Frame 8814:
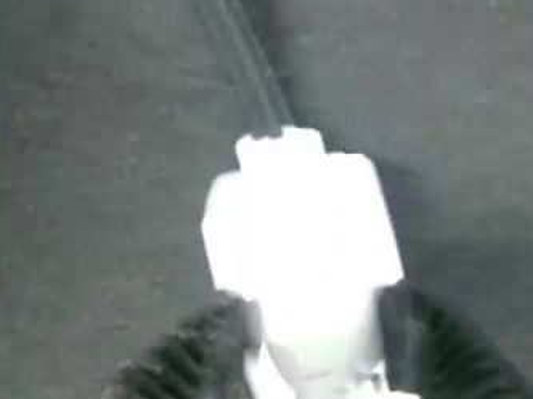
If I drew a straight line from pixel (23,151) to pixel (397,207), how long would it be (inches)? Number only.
2.5
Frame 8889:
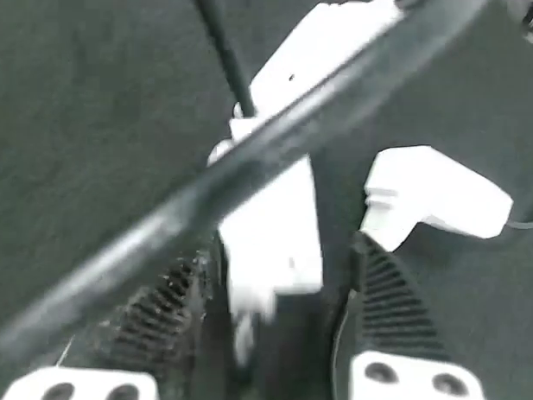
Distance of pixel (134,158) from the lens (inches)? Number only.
5.4
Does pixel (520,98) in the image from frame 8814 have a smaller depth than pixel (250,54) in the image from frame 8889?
Yep
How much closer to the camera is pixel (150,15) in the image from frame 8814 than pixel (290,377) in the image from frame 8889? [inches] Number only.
1.9
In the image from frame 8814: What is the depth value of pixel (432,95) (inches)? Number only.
4.3
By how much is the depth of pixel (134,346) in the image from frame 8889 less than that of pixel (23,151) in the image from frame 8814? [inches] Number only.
1.5
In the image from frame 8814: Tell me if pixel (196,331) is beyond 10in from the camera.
Nope
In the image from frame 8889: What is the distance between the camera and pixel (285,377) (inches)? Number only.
6.1
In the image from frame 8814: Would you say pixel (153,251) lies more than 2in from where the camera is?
Yep
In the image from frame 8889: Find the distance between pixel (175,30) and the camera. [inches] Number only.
5.7
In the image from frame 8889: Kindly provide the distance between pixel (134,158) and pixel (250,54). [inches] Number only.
2.4
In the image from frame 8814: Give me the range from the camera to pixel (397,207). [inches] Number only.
4.7
